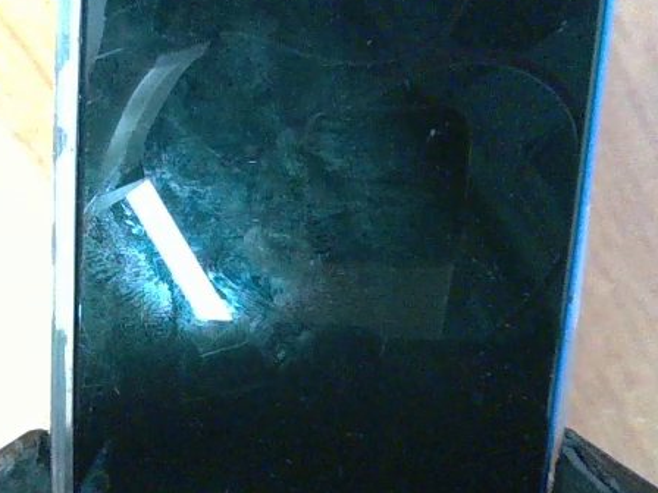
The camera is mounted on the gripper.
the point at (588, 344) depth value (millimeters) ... 116
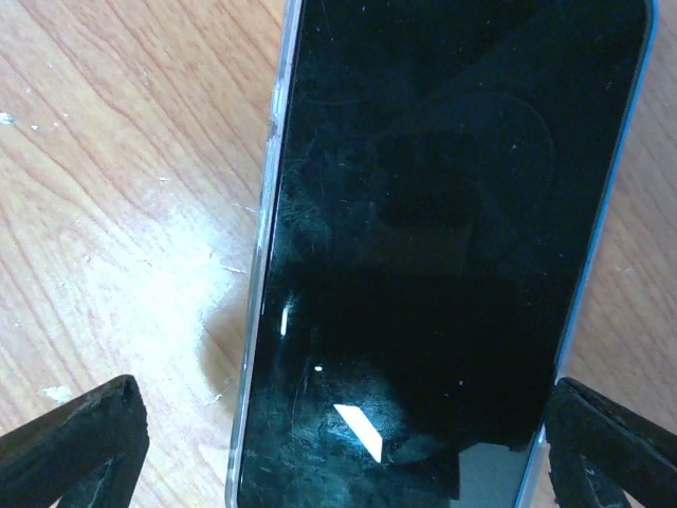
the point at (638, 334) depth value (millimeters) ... 105
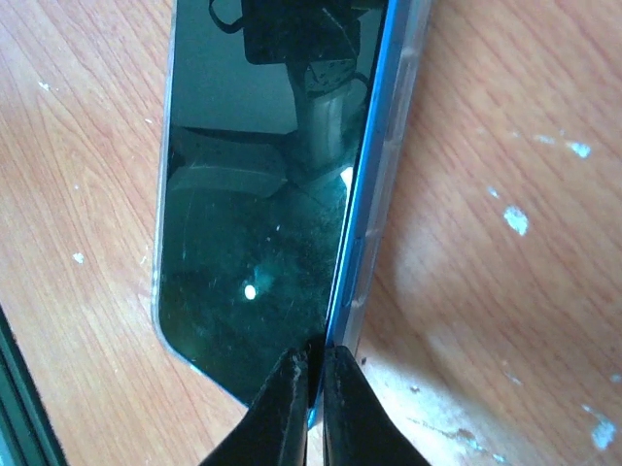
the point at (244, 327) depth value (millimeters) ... 110
